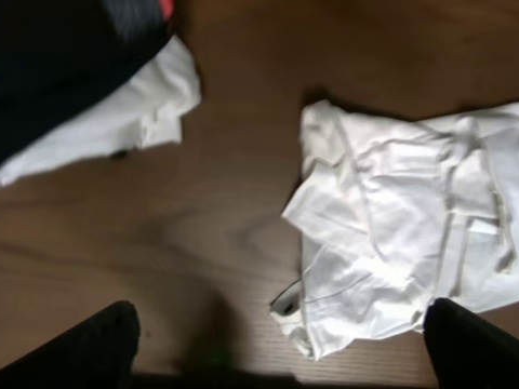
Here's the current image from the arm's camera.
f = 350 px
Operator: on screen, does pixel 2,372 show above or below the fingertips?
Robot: below
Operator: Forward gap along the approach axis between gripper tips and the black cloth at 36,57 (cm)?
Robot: 17.9
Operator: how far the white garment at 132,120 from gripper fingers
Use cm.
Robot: 25.2
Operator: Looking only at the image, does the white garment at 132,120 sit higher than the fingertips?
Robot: yes
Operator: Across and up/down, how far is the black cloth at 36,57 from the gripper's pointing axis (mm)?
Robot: left: 165; up: 52
